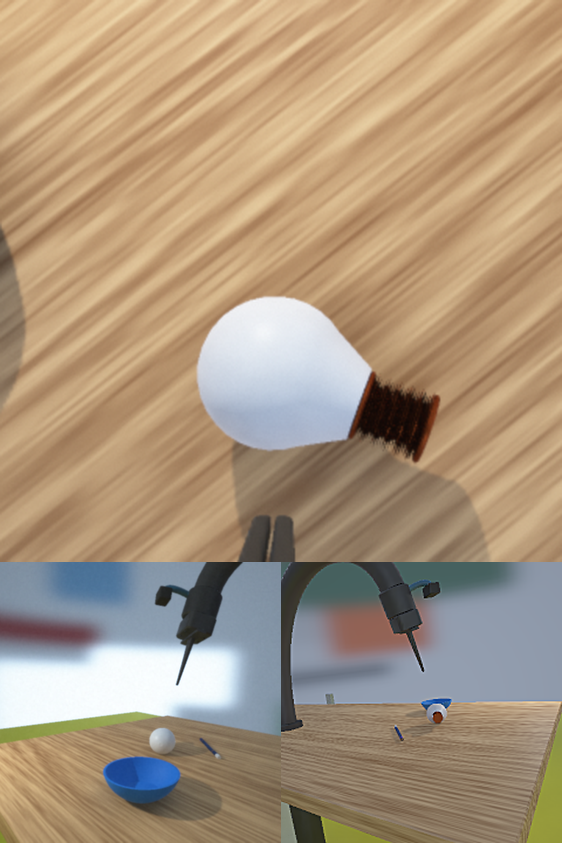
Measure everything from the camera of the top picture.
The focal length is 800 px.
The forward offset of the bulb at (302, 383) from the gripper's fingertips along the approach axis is 0.096 metres.
